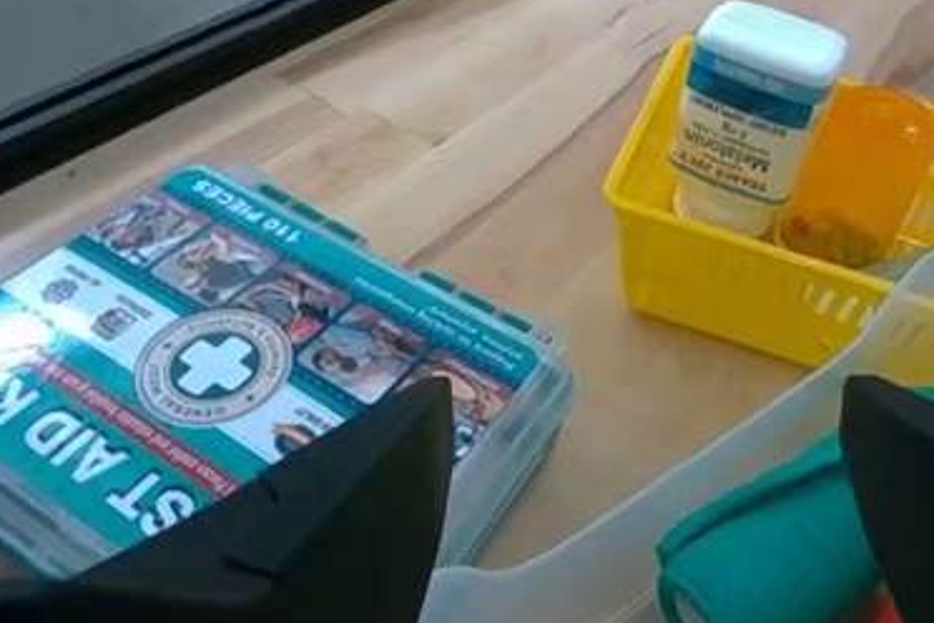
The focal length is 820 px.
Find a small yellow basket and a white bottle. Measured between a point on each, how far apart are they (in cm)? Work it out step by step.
Small yellow basket: pixel (709, 280), depth ≈ 26.2 cm
White bottle: pixel (769, 56), depth ≈ 26.3 cm
Difference across the image ≈ 7.5 cm
Depth difference = 26.3 - 26.2 = 0.1 cm
Straight-line distance = √(difference across the image² + depth difference²) = √(7.5² + 0.1²) = 7.5 cm
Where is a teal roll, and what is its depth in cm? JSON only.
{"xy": [769, 571], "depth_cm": 19.8}
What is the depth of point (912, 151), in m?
0.291
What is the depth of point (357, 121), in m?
0.345
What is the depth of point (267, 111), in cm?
34.3
